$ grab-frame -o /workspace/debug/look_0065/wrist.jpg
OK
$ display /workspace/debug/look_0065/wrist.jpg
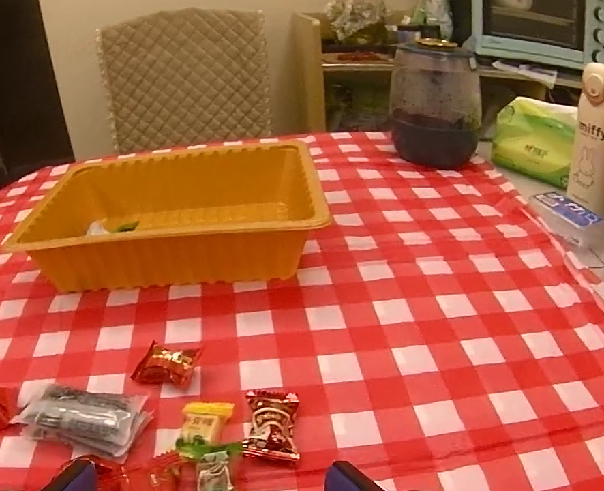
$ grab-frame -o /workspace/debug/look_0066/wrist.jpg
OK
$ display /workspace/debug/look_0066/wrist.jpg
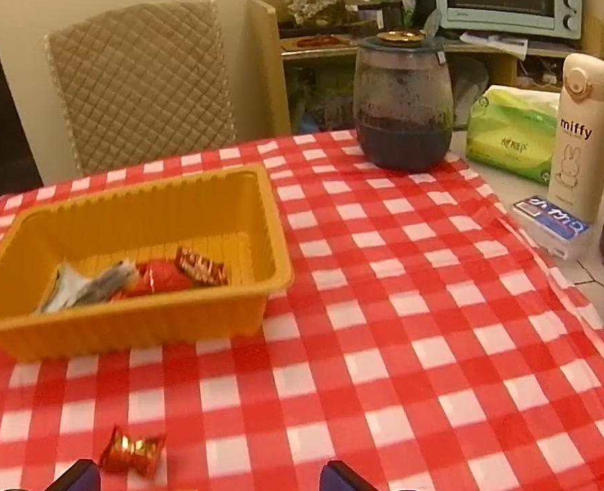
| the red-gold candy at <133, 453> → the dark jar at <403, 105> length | 0.48 m |
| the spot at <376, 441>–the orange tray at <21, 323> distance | 0.27 m |
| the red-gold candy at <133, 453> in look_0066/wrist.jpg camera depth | 0.29 m |
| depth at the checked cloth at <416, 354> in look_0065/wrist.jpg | 0.36 m |
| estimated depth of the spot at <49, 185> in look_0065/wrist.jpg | 0.69 m |
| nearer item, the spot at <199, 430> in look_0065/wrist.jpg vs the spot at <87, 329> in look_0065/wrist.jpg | the spot at <199, 430> in look_0065/wrist.jpg |
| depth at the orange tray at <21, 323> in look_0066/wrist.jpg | 0.33 m |
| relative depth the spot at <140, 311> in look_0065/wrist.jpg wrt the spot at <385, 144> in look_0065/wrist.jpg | -0.35 m |
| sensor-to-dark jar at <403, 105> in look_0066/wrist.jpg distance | 0.59 m |
